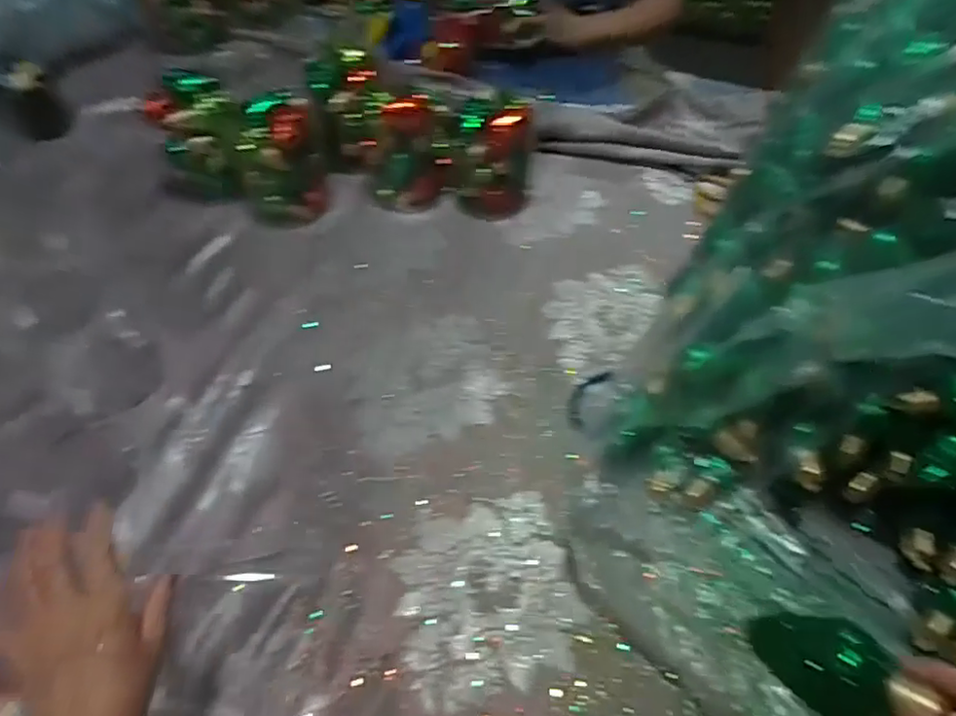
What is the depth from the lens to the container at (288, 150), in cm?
84.0
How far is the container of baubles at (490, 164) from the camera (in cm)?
83.8
